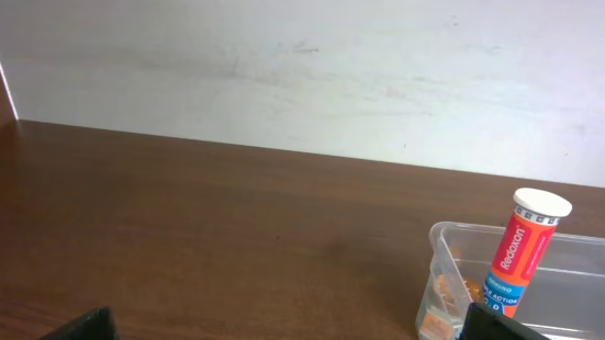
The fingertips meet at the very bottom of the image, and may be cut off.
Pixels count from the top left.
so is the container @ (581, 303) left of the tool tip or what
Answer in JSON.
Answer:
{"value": false}
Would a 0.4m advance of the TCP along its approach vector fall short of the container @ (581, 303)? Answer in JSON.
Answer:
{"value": false}
